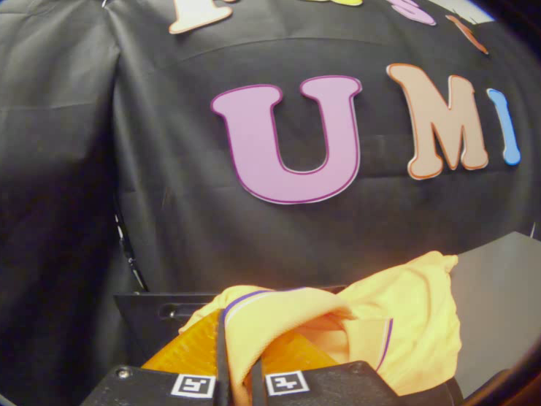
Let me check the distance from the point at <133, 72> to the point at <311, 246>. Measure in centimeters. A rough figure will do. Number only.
61
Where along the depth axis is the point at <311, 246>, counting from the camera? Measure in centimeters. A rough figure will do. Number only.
52
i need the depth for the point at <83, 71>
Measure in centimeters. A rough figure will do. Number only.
30
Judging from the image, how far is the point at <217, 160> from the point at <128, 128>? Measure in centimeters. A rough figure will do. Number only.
21
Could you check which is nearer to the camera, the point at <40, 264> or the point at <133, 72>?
point at <40, 264>
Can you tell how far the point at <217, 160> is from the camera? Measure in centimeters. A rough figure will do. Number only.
50
